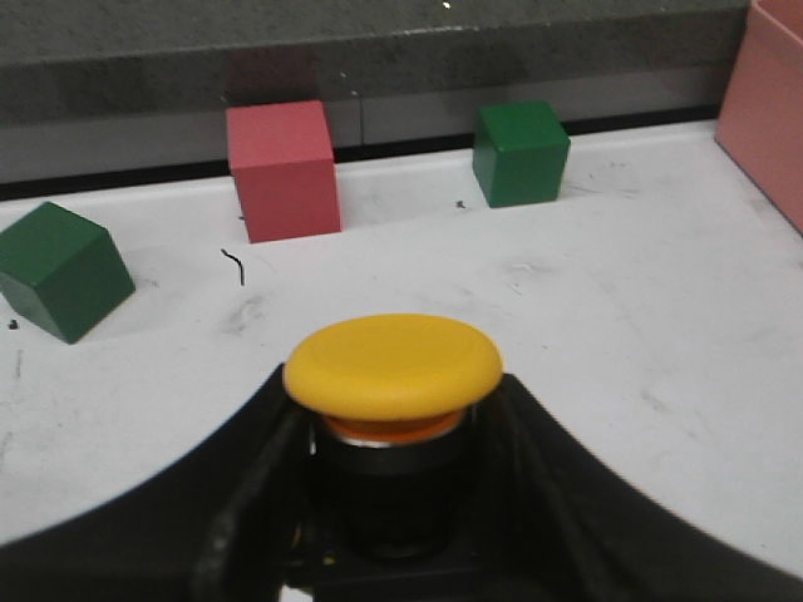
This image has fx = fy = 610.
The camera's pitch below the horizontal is 50°.
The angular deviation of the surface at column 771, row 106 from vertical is 6°.
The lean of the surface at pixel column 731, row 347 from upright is 90°.
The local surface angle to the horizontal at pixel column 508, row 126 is 2°.
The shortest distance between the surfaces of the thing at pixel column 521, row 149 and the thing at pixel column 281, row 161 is 4 inches.
